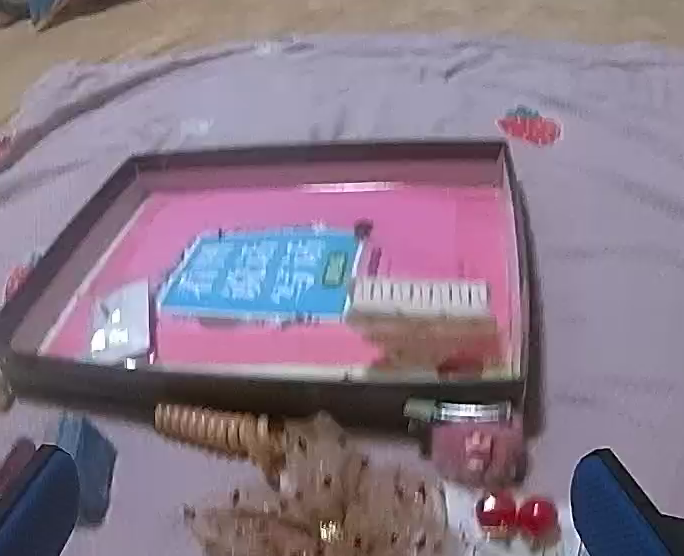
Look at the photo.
Query: I wonder if the beaded tan clip at pixel (215, 429) is further away from the camera than the shallow dark-walled tray at pixel (516, 267).
Result: no
Query: I wonder if the cream comb-like clip at pixel (420, 295) is further away from the camera than the tan dotted fabric bow at pixel (330, 544).
Result: yes
Query: I wonder if the blue printed label at pixel (264, 279) is further away from the camera than the surface at (215, 163).
Result: no
Query: I wonder if the surface at (207, 21) is further away from the camera than the surface at (143, 162).
Result: yes
Query: I wonder if the surface at (534, 122) is further away from the camera than the surface at (121, 37).
Result: no
Query: Kindly provide the distance between the blue printed label at pixel (264, 279) and the shallow dark-walled tray at pixel (516, 267). (Unit: cm) Leave out the unit.
Result: 15.5
